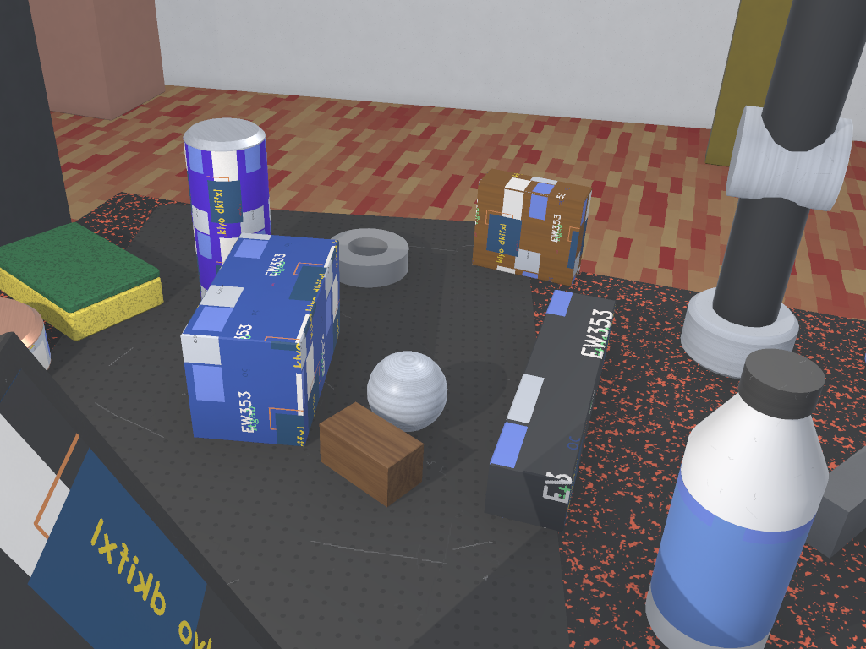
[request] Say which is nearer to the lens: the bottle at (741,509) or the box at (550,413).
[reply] the bottle
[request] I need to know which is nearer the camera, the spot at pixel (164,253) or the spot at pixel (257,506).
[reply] the spot at pixel (257,506)
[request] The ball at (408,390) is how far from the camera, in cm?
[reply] 49.9 centimeters
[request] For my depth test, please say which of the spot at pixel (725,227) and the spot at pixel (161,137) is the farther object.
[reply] the spot at pixel (161,137)
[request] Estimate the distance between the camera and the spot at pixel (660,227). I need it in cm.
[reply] 258.8 centimeters
